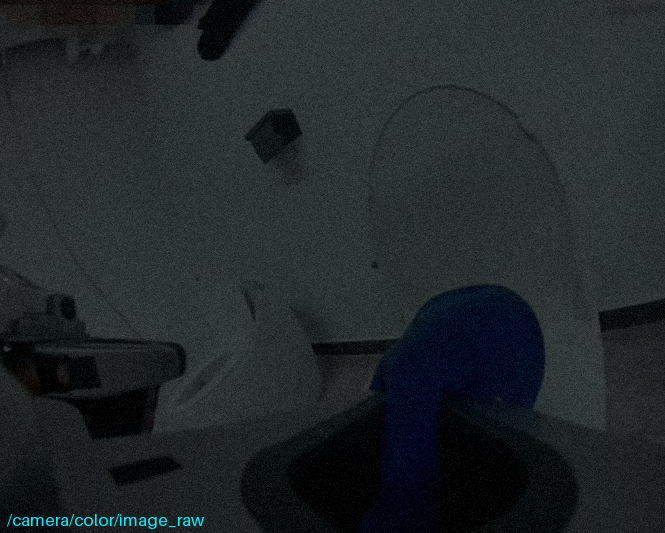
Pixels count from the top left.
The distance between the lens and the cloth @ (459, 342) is 0.093 metres.
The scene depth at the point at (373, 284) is 0.985 metres.
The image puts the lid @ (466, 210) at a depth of 0.342 metres.
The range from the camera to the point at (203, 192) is 1.416 metres.
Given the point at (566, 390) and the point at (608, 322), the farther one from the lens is the point at (608, 322).
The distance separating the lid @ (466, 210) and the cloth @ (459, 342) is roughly 0.316 metres.
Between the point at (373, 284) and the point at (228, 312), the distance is 0.629 metres.
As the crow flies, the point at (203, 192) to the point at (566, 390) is 1.688 metres.
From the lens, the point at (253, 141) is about 0.876 metres away.
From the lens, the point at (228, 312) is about 1.080 metres away.
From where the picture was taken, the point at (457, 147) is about 0.324 metres away.
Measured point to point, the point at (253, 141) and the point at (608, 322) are 1.382 metres apart.
